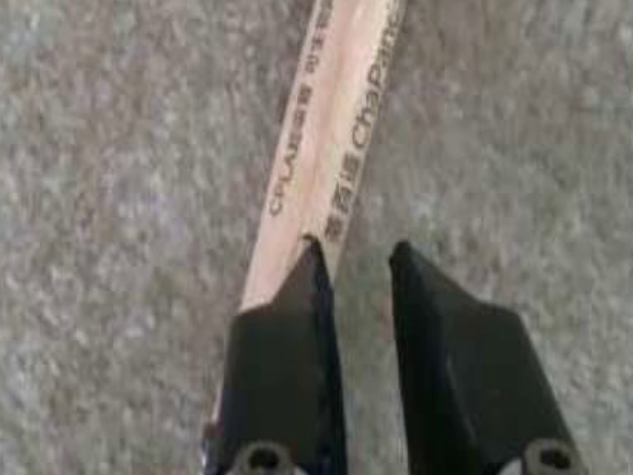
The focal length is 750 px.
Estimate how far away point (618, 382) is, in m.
0.135
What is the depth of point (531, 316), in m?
0.137
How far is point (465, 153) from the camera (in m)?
0.138
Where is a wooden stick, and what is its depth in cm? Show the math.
Pixel: (334, 98)
Edge pixels: (309, 19), (394, 40)
Span in the image = √((394 − 309)² + (40 − 19)²) = 88 px
Real span ≈ 1.5 cm
Depth = focal length × real span / span in the image = 750 × 1.5 / 88 = 12.8 cm
